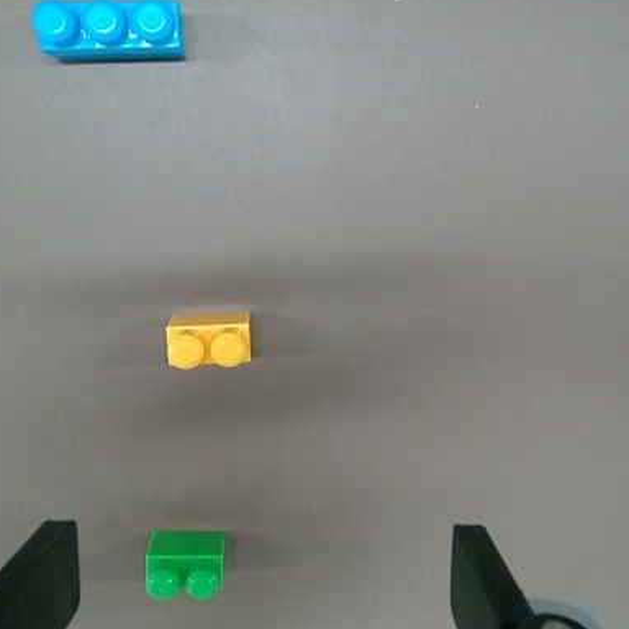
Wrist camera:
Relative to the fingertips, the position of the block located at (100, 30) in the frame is higher.
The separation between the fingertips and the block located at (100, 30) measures 37.1 cm.
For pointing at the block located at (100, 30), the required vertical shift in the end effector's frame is up.
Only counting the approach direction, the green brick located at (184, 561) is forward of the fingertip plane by 33.8 cm.
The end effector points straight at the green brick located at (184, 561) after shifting 9.2 cm left and 18.3 cm down.
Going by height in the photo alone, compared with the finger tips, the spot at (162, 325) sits higher.
